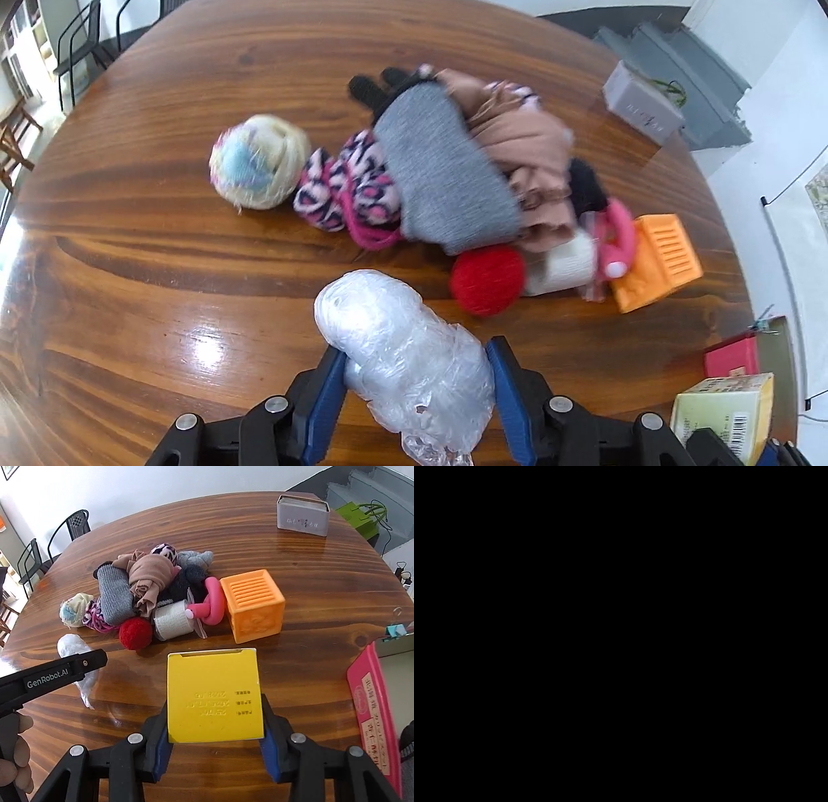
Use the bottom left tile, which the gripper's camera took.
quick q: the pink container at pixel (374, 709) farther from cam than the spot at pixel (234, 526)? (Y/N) N
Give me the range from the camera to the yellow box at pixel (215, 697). about 87 mm
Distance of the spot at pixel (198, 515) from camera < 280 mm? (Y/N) N
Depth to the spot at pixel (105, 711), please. about 206 mm
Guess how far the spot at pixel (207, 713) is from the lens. about 85 mm
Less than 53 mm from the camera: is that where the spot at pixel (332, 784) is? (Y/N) N
